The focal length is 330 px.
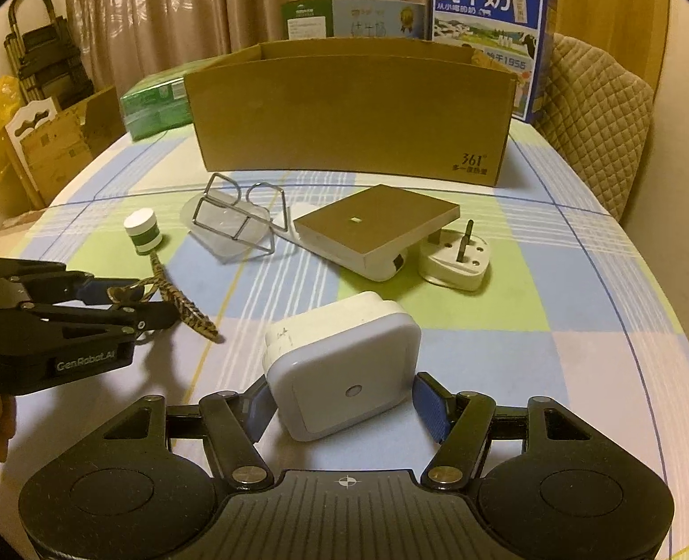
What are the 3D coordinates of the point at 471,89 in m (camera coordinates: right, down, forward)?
(0.114, -0.173, 0.251)

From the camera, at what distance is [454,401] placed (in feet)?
0.31

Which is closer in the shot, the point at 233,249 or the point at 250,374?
the point at 250,374

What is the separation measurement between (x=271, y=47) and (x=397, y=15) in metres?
0.25

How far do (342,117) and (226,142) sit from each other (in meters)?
0.13

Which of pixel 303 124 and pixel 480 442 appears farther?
pixel 303 124

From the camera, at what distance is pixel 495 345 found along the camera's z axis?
7.39 inches

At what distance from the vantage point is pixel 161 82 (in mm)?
449

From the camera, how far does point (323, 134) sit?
12.32 inches

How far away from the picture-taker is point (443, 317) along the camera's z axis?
0.673 feet

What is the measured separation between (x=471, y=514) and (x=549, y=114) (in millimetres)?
756

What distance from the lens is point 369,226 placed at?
210 mm

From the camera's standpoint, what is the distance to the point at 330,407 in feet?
0.39

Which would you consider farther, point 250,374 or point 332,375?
point 250,374

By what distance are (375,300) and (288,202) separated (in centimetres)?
21.4

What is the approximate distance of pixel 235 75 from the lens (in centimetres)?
27.2

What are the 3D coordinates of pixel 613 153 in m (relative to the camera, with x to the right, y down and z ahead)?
(0.640, -0.315, 0.561)
